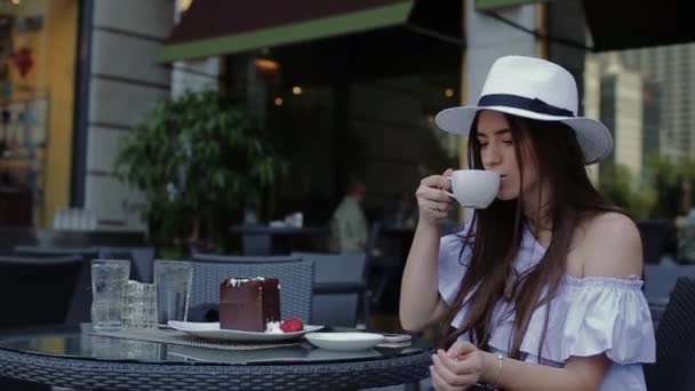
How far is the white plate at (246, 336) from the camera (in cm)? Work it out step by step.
Endpoints: (168, 326), (319, 330)
Physical size ≈ 33.4 cm
Size in pixels = sqrt((319 - 168)^2 + (330 - 326)^2) = 151 px
Focal length ≈ 930 px
Depth = focal length * physical size / size in pixels = 930 * 33.4 / 151 = 205.7 cm
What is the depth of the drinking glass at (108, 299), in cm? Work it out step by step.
Endpoints: (110, 259), (110, 330)
Physical size ≈ 17.2 cm
Size in pixels = 330 - 259 = 71 px
Depth = focal length * physical size / size in pixels = 930 * 17.2 / 71 = 225.3 cm
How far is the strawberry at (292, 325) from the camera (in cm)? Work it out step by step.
Endpoints: (280, 326), (304, 324)
Physical size ≈ 5.6 cm
Size in pixels = sqrt((304 - 280)^2 + (326 - 324)^2) = 24 px
Depth = focal length * physical size / size in pixels = 930 * 5.6 / 24 = 217.0 cm
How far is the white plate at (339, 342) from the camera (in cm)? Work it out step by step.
Endpoints: (304, 337), (383, 338)
Physical size ≈ 16.9 cm
Size in pixels = sqrt((383 - 304)^2 + (338 - 337)^2) = 79 px
Depth = focal length * physical size / size in pixels = 930 * 16.9 / 79 = 198.9 cm
